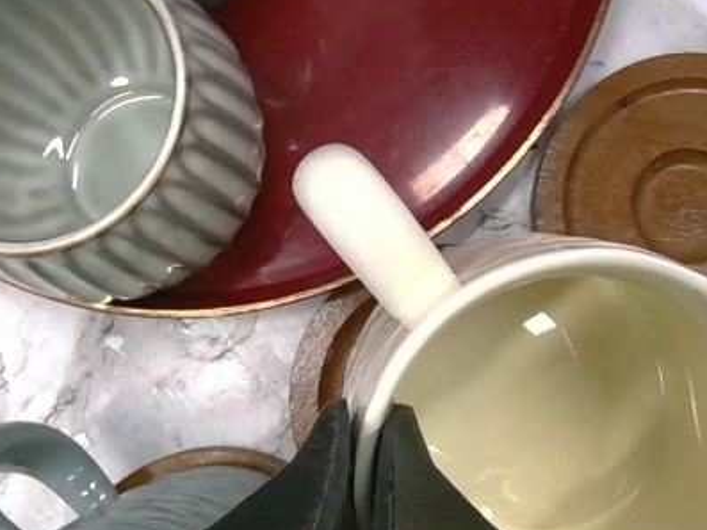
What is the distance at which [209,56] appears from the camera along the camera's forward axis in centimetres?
20.1

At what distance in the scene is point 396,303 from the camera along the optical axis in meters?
0.14

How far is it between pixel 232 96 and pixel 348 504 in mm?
140

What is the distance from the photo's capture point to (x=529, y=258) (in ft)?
0.42

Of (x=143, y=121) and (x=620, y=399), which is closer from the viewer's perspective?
(x=620, y=399)

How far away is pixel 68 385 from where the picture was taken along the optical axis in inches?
10.49

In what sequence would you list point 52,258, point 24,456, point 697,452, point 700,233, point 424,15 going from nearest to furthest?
point 697,452
point 52,258
point 24,456
point 700,233
point 424,15

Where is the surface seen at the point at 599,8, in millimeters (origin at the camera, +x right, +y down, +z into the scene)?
(82, -86, 235)

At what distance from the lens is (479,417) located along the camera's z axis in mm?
180

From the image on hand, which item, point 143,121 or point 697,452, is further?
point 143,121

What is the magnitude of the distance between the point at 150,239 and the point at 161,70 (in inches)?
3.49

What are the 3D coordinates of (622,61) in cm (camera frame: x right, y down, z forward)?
(10.0, -7.5, 25.9)

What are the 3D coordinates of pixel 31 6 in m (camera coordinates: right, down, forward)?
(-0.095, -0.076, 0.220)

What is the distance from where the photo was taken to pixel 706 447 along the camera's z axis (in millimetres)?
154

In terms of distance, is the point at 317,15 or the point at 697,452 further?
the point at 317,15

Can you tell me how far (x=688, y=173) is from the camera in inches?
9.64

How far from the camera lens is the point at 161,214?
7.69 inches

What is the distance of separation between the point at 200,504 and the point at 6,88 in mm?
148

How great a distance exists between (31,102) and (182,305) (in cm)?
8.7

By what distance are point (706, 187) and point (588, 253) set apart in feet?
0.47

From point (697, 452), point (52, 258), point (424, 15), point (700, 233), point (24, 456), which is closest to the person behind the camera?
point (697, 452)

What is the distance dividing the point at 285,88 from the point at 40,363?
5.46 inches

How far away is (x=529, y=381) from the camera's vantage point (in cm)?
18.0
